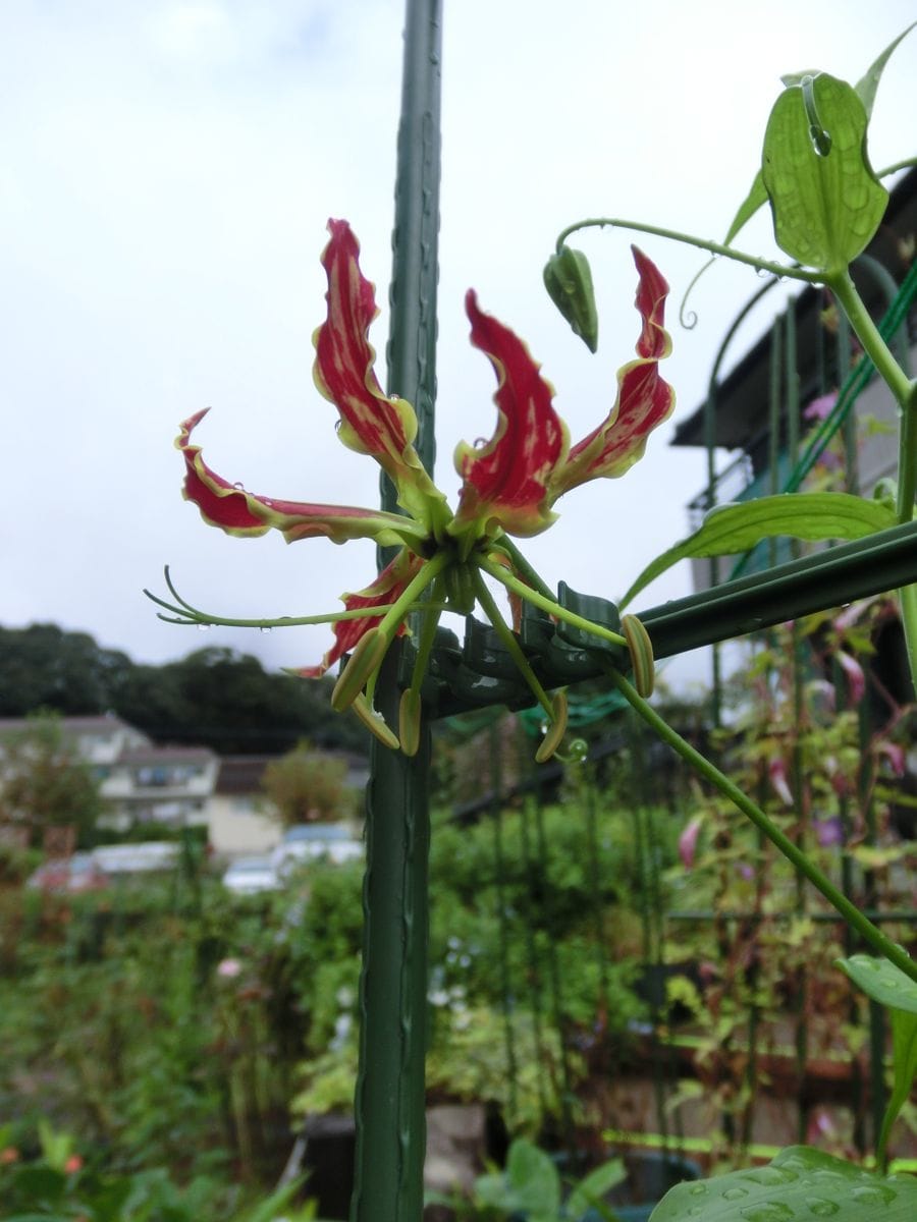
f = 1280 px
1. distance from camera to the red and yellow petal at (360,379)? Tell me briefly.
22.4 centimetres, roughly.
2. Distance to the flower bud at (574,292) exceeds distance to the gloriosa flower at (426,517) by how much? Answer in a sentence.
The flower bud at (574,292) is 4.0 centimetres farther back.
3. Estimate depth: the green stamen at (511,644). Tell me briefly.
Approximately 22.9 centimetres.
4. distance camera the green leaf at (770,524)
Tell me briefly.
Roughly 24.3 centimetres.
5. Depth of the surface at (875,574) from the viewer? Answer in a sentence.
Its depth is about 19.9 centimetres.
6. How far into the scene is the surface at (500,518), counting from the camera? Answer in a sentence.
That's 22.9 centimetres.
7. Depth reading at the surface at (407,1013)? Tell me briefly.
About 23.6 centimetres.
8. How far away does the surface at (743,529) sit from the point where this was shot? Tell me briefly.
Roughly 24.1 centimetres from the viewpoint.
